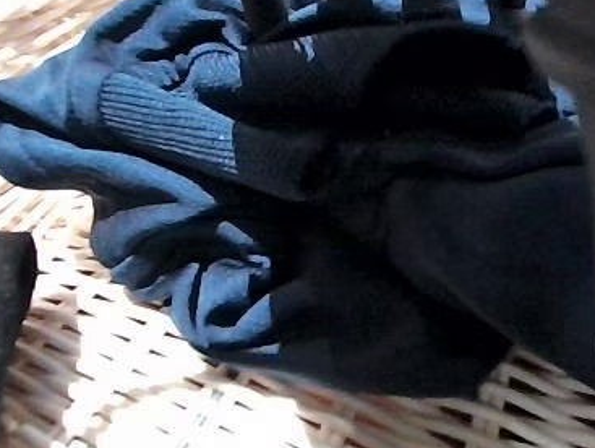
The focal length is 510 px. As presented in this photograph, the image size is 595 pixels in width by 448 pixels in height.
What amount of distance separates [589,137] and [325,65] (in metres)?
0.07

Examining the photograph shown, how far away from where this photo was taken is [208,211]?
0.458 ft

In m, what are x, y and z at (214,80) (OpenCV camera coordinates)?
(-0.021, -0.038, 0.134)

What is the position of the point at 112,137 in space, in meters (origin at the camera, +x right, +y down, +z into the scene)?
(-0.049, -0.023, 0.141)

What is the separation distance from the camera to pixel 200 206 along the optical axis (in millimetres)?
139

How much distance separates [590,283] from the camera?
92mm

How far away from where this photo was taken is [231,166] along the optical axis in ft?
0.43

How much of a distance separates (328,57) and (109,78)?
0.204 feet

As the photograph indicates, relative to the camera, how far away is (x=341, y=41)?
120 millimetres

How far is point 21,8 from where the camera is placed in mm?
195

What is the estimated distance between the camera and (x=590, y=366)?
95 mm

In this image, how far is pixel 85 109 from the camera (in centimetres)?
14.1

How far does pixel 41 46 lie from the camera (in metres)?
0.20

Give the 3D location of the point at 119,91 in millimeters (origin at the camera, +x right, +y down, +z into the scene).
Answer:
(-47, -35, 139)
